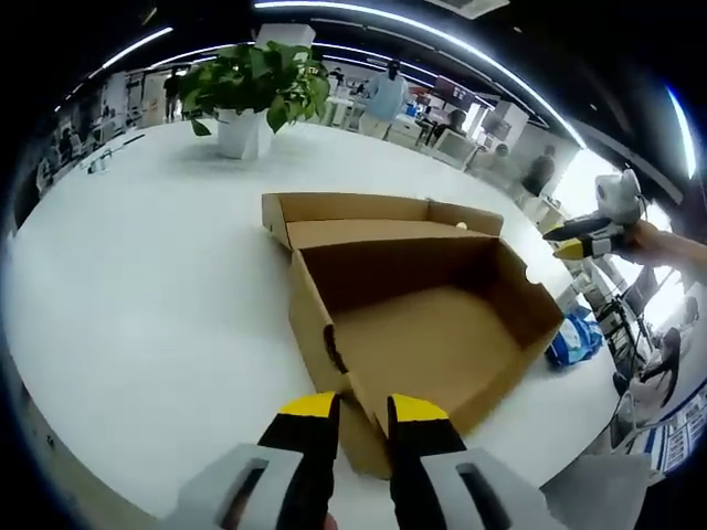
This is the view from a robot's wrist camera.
Less than 60 cm between the lens and the white pot at (240, 131)?

yep

Estimate the distance between the camera and the surface at (185, 338). Report lengths in centimetres. Digits only.

16.6

what depth is the surface at (268, 187) at
Report lengths in centimetres. Digits only.

36.7

In this picture, how far from the camera is the surface at (407, 123)? Report lengths in centimetres. Digits only.

229.4

In terms of distance from the camera, does the surface at (402, 316) exceed the surface at (512, 187)?

nope

Measured from the camera, is the surface at (314, 194) farther than the surface at (447, 134)?

nope

